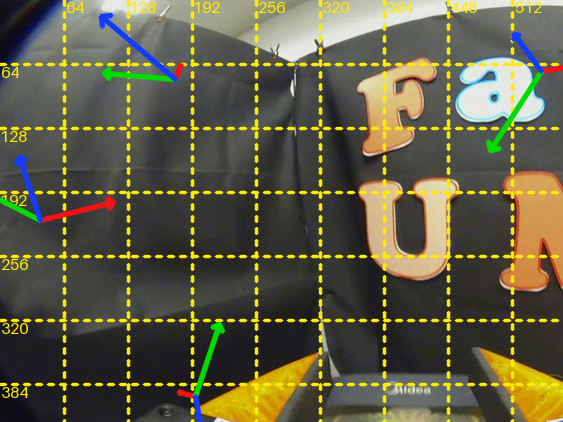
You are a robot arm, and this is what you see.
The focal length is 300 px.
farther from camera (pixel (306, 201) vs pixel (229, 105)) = Pixel (306, 201).
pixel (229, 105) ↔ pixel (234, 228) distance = 0.47 m.
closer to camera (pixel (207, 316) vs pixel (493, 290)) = Pixel (493, 290).
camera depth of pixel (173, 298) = 0.68 m.
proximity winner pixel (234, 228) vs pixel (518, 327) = Pixel (518, 327).
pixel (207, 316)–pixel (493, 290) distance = 0.74 m.
